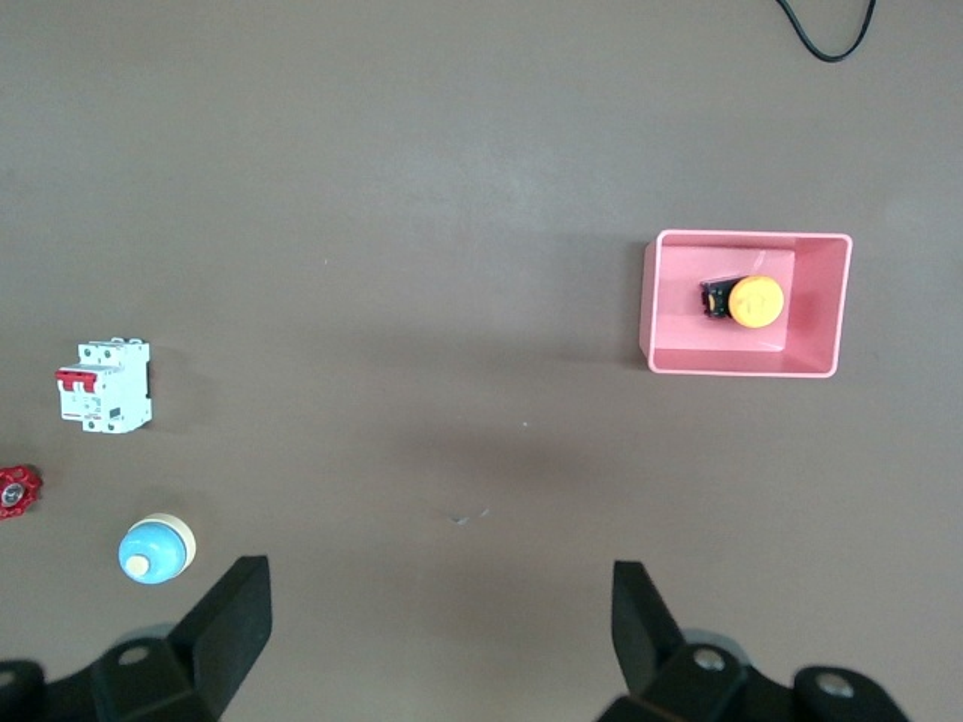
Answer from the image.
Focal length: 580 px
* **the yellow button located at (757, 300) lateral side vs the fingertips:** Right.
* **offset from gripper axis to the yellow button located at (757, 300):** Right: 213 millimetres; up: 75 millimetres.
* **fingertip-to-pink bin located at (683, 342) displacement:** Right: 189 millimetres; up: 38 millimetres; forward: 354 millimetres.
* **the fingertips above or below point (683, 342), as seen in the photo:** Below.
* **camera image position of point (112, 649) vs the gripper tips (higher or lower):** Lower.
